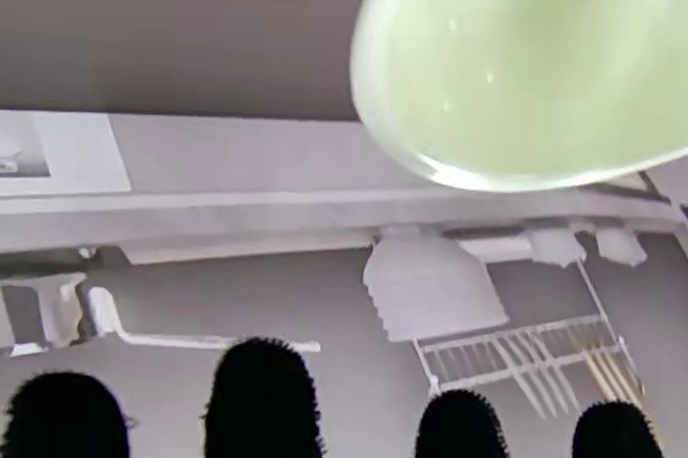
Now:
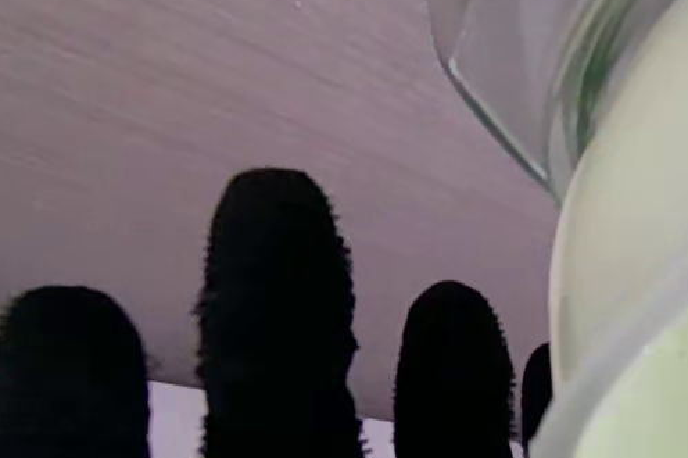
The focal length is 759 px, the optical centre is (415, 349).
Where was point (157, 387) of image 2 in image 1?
[121, 118]
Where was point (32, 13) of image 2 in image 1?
out of view
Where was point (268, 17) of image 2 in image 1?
out of view
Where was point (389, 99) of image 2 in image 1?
out of view
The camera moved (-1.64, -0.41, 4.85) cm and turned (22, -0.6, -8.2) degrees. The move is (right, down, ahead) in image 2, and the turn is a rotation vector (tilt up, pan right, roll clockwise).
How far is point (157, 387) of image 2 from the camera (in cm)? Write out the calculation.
Match in image 1: (121, 118)
Lens distortion: small
With the camera's turn undone = (121, 118) rotated by (-22, 0.6, 8.2) degrees = (158, 379)
Shift in y = 379 - 387 = -8 px, too small to triangulate
Estimated depth ≈ 43.5 cm
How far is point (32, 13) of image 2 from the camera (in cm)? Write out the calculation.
Match in image 1: out of view, so can't triangulate
Estimated depth ≈ 22.7 cm
